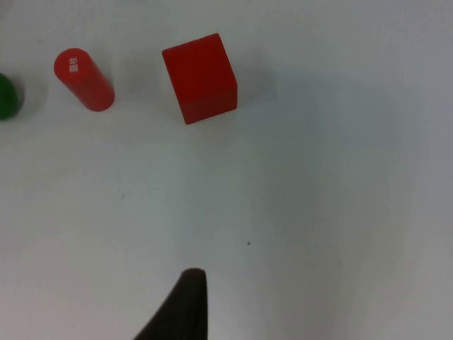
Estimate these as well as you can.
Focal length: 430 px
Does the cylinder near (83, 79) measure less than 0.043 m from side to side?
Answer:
Yes
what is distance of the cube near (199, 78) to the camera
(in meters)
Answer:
0.336 m
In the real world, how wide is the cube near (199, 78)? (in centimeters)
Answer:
4.8 cm
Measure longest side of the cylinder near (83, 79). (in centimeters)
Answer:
6.5 cm
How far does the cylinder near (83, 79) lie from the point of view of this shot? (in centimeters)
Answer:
33.2 cm
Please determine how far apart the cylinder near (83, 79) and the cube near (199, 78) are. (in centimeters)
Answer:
8.8 cm
